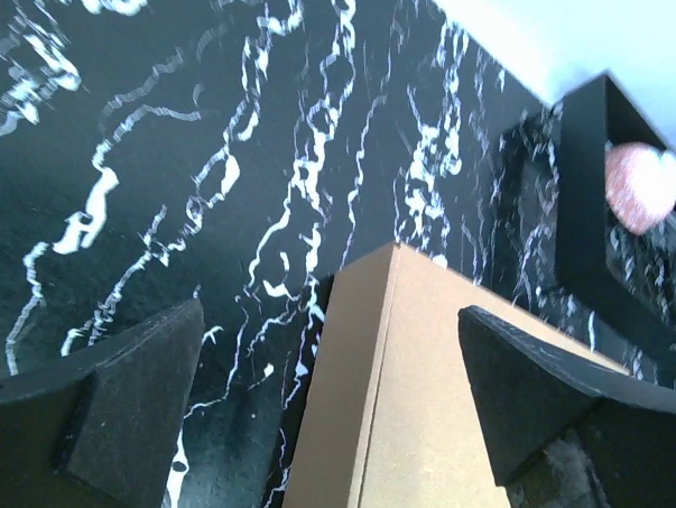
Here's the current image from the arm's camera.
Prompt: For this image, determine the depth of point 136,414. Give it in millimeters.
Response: around 100 millimeters

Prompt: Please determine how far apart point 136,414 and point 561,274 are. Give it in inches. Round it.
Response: around 16 inches

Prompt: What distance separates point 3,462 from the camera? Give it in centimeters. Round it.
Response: around 6 centimeters

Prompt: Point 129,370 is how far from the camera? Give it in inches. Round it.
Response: around 4 inches

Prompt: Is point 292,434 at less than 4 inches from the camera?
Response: nope

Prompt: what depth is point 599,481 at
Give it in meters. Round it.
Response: around 0.07 meters

